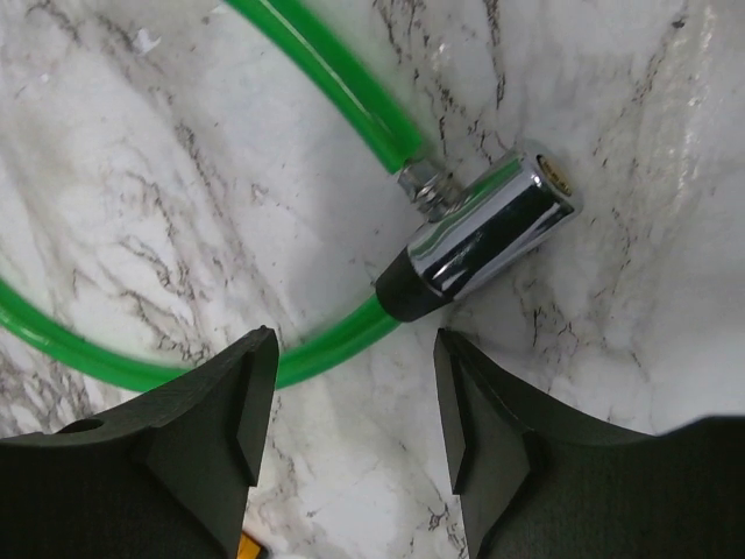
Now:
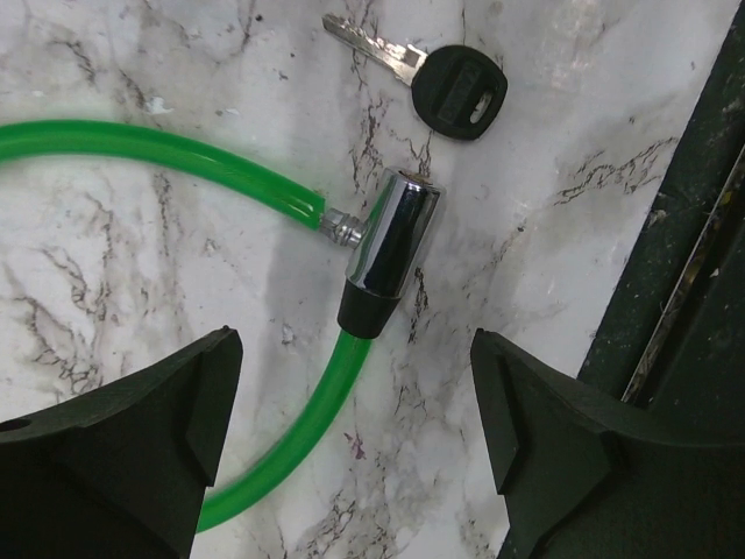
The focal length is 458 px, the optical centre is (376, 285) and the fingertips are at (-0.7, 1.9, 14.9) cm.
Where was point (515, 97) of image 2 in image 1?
out of view
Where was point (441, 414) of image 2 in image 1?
[599, 336]
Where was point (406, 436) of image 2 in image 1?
[556, 370]
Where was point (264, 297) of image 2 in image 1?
[334, 236]
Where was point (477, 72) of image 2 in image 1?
out of view
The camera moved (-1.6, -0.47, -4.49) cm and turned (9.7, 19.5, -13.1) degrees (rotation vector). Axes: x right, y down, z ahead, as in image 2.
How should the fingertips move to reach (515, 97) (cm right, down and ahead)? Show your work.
In image 1: out of view, so can't triangulate
Depth by eye ≈ 14.9 cm
Right of the camera = (x − centre x) × depth ÷ focal length = (515 − 376) × 14.9 ÷ 458 = 4.5 cm
Down from the camera = (y − centre y) × depth ÷ focal length = (97 − 285) × 14.9 ÷ 458 = -6.1 cm
From the fingertips = (right, down, depth) − fingertips = (4.5, -6.1, 14.9) − (-0.7, 1.9, 14.9) = (5.2, -8.0, 0.0) cm
Is that point where the fingertips would close? no
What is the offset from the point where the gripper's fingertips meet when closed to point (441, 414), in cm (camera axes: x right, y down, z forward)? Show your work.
In image 1: (599, 336)
Lens distortion: small
Without the rotation = (599, 336) rotated by (-9.7, -19.5, 13.1) degrees = (409, 438)
Parallax in x = 409 − 441 = -32 px
Pixels from centre = 409 − 376 = 33 px
Depth = (focal length × move right − pixels from centre × move ahead) ÷ parallax = (458 × (-1.6) − 33 × (-4.49)) ÷ (-32) = (-732.8 − (-148.17)) ÷ (-32) = -584.63 ÷ (-32) = 18.3 cm
Right of the camera = (x − centre x) × depth ÷ focal length = (441 − 376) × 18.3 ÷ 458 = 2.6 cm
Down from the camera = (y − centre y) × depth ÷ focal length = (414 − 285) × 18.3 ÷ 458 = 5.2 cm
From the fingertips = (right, down, depth) − fingertips = (2.6, 5.2, 18.3) − (-0.7, 1.9, 14.9) = (3.3, 3.3, 3.4) cm
Is that point where the fingertips would close? no
